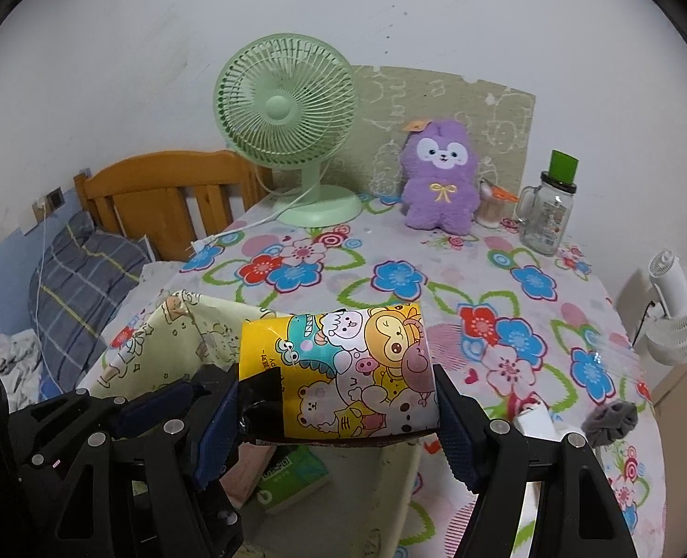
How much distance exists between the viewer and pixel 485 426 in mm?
70

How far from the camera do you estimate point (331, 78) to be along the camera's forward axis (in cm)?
31.4

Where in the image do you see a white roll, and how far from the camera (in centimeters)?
(535, 418), 16.4 centimeters

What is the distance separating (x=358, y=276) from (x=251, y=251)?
0.174 meters

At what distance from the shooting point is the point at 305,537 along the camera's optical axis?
0.134 m

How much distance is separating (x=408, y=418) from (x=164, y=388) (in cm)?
13.1

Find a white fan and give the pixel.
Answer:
[679,311]

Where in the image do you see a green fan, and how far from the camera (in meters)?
(288, 110), 0.332 meters

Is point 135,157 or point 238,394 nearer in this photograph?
point 238,394

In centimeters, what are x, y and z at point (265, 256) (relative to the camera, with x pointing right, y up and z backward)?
(-11.6, 3.5, -41.6)

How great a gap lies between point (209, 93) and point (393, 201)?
0.512 metres

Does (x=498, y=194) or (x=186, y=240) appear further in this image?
(x=186, y=240)

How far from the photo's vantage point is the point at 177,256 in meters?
0.837

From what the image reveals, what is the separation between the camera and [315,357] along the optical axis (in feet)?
0.321

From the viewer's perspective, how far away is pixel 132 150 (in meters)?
0.661

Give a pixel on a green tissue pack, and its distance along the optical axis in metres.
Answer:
(292,478), 0.148 metres

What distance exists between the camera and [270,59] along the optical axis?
294 millimetres

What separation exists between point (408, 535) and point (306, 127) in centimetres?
45.6

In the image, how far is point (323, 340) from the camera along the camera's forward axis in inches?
3.95

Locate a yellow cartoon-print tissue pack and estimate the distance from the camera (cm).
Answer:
[339,371], 9.5 cm

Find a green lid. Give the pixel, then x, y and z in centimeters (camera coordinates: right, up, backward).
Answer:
(562, 168), at (36.1, 18.8, -34.4)

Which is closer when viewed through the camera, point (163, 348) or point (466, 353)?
point (163, 348)

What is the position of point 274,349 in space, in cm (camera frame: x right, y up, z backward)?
(-2.5, -2.6, -10.0)
